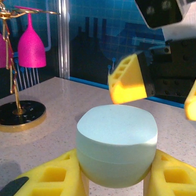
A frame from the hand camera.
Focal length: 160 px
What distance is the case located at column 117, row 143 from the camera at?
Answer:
Approximately 6.3 centimetres.
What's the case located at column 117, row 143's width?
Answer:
That'd be about 3.5 centimetres.
